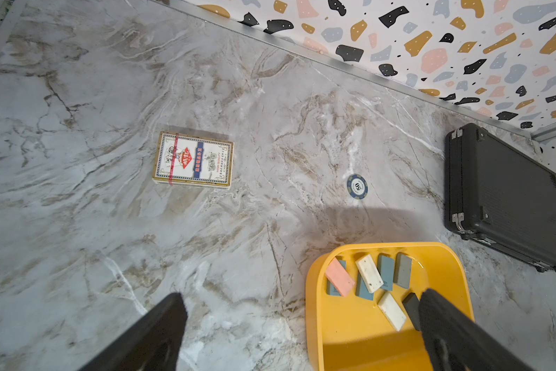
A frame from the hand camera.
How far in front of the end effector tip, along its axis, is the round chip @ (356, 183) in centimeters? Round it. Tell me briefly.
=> 28 cm from the fingertips.
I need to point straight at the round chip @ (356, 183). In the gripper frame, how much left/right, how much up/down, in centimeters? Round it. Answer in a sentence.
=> Shift 9 cm right and 11 cm down.
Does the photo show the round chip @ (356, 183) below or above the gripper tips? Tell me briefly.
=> In the photo, the round chip @ (356, 183) is above the gripper tips.
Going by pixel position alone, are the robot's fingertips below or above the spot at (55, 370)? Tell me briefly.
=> The robot's fingertips appear above the spot at (55, 370) in the frame.
